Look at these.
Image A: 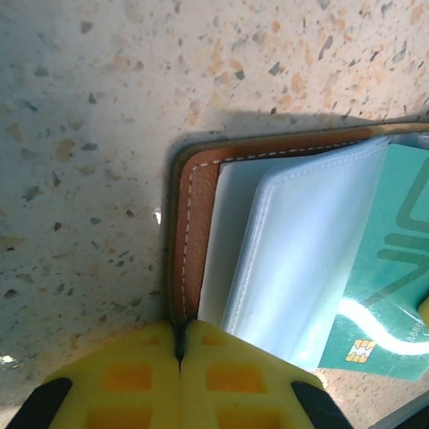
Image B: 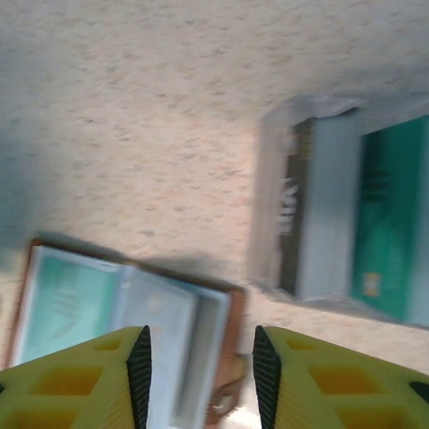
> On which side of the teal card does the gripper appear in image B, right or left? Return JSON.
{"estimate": "right"}
